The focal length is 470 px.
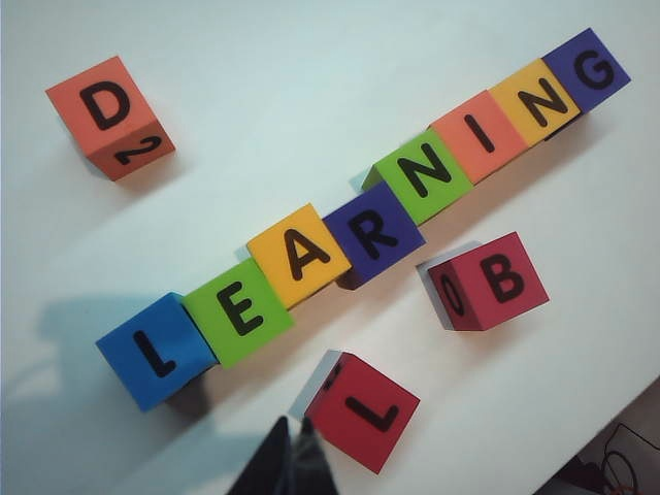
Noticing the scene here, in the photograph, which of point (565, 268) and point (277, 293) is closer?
point (277, 293)

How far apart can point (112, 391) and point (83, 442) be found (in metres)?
0.036

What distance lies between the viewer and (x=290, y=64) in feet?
1.218

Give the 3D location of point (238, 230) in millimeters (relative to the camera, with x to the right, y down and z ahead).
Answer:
(-73, -14, 343)

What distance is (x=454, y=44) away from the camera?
391 millimetres

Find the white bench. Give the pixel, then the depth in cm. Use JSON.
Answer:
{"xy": [341, 61], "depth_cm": 37.7}

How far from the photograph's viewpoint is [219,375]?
324 millimetres

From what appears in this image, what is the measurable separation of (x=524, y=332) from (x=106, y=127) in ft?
1.058

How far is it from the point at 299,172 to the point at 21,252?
0.659ft

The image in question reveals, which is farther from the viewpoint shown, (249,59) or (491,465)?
(249,59)

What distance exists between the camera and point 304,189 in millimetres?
354

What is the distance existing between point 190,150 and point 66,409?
0.645ft

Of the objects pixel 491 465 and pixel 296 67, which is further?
pixel 296 67

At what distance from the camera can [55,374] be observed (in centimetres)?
31.2

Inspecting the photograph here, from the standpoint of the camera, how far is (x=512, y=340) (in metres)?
0.351

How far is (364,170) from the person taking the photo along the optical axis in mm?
363

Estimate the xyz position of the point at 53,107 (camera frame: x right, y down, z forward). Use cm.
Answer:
(-20.9, -10.3, 34.4)

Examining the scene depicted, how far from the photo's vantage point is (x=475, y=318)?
0.303 m
